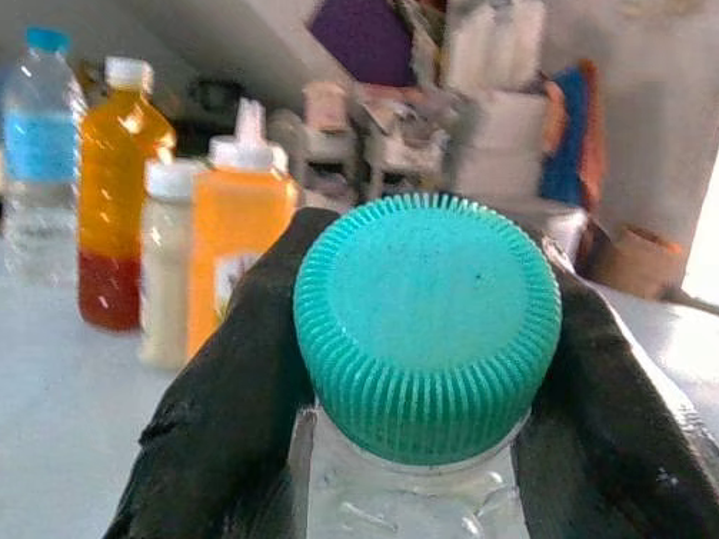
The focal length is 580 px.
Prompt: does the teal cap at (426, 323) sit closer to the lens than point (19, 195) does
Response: Yes.

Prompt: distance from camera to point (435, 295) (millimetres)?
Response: About 67 mm.

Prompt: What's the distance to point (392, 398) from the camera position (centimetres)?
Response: Close to 6.2 cm.

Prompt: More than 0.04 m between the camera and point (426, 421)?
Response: Yes.

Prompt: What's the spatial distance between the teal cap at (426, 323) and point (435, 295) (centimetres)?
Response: roughly 0.4 cm

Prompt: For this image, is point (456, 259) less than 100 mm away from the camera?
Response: Yes.

